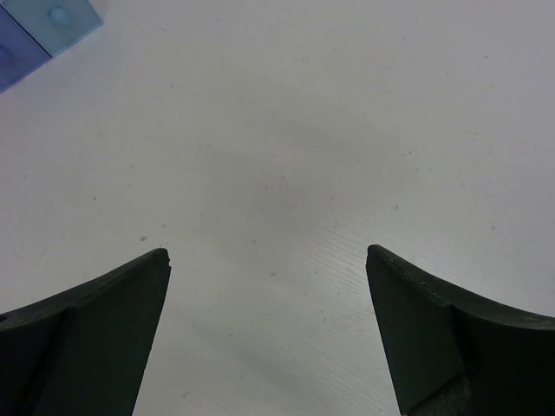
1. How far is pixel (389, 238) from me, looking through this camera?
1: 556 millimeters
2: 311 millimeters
2
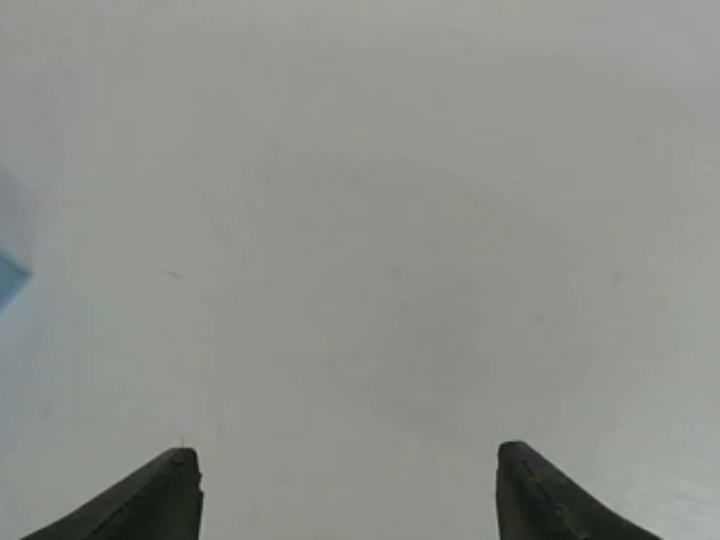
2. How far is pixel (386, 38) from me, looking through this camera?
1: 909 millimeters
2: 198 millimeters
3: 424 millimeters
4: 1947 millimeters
3
